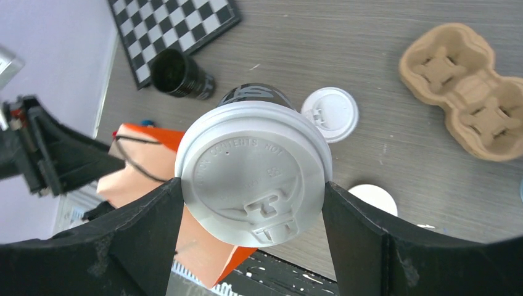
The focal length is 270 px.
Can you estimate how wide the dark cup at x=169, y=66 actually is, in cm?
7.8 centimeters or so.
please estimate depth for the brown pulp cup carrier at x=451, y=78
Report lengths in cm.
The camera is 42.3 centimeters from the brown pulp cup carrier at x=451, y=78.
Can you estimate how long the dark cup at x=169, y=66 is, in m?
About 0.137 meters.
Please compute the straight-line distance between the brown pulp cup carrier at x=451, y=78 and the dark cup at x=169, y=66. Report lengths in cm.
Just about 51.0 centimeters.
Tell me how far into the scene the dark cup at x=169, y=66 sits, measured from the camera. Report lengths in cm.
54.8 centimeters or so.
